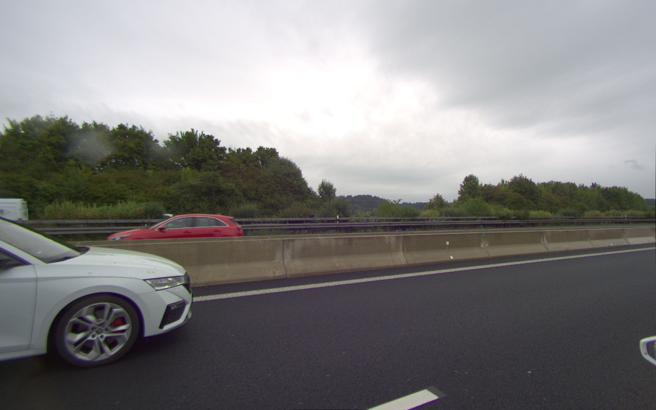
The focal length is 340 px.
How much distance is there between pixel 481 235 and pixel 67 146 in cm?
4821

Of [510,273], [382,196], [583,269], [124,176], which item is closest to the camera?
[510,273]

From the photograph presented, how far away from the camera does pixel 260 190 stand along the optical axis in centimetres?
4740

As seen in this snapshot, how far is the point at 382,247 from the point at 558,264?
4.97 meters

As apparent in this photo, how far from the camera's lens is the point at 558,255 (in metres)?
11.2

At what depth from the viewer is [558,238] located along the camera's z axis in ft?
44.0

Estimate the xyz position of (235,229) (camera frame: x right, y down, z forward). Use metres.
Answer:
(-3.33, 0.74, 11.83)

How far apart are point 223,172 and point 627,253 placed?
43.9 meters

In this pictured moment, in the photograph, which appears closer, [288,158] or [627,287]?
[627,287]

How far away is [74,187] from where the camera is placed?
35570 millimetres

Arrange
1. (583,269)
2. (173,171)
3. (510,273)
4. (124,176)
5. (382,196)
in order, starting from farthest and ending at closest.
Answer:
(173,171) > (124,176) > (382,196) > (583,269) > (510,273)

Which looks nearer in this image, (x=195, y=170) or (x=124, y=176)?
(x=124, y=176)

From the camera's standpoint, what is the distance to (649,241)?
16.7 meters

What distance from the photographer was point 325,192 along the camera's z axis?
56.7 meters

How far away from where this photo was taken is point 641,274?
7.99 metres

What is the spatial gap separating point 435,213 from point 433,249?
24898 millimetres

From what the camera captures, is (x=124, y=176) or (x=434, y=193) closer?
(x=124, y=176)

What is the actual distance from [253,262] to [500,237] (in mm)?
8708

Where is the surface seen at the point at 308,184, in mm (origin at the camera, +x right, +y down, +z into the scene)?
(-4174, -4207, 63684)

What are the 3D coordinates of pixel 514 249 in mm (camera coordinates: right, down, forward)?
(6316, 1403, 11589)

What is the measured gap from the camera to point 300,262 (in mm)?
7579

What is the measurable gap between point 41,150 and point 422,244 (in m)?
45.7

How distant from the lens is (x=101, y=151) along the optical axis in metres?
42.5
